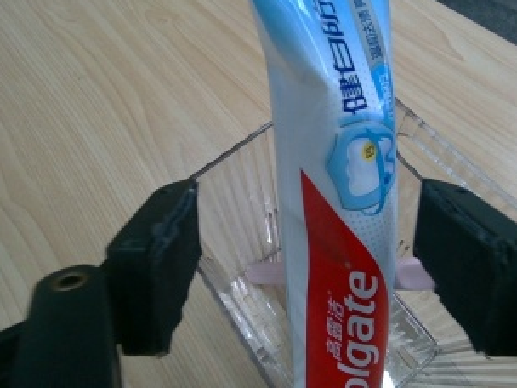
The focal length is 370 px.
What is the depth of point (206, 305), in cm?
21.1
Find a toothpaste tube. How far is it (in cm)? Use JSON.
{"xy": [323, 17], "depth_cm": 10.0}
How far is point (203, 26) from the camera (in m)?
0.33
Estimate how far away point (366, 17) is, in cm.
10.3
